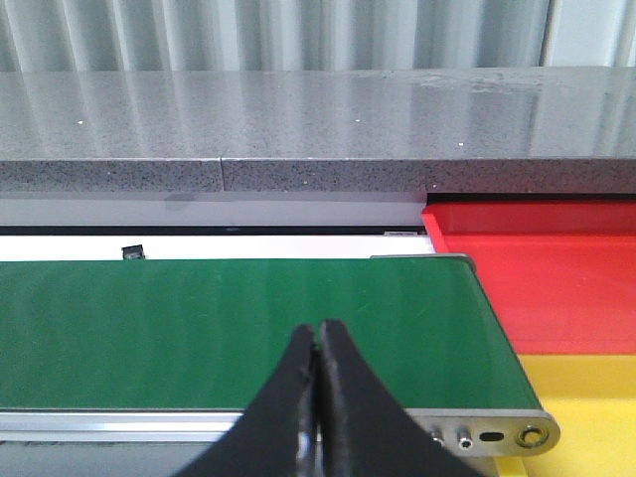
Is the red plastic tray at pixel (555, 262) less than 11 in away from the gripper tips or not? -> No.
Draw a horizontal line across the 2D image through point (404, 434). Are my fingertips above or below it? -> Above.
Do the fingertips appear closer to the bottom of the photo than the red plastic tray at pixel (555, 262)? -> Yes.
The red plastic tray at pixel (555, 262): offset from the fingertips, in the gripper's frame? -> Right by 9.2 in, down by 5.3 in, forward by 13.8 in.
